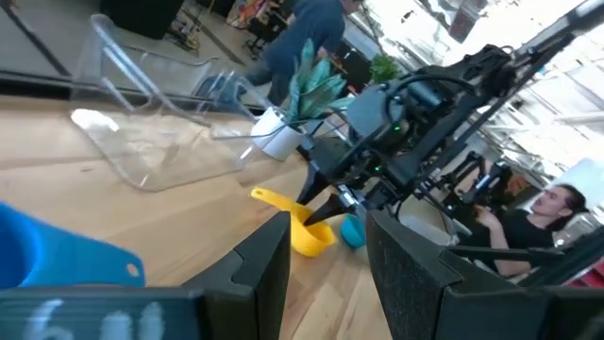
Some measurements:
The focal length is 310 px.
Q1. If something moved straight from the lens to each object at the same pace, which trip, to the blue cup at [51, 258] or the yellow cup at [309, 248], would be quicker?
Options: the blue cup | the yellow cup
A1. the blue cup

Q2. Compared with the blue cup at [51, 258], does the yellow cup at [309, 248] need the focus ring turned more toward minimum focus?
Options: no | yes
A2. no

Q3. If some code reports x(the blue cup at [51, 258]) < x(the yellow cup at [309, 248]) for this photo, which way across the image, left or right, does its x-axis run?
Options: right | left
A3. right

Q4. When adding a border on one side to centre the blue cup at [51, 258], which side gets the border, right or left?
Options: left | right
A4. left

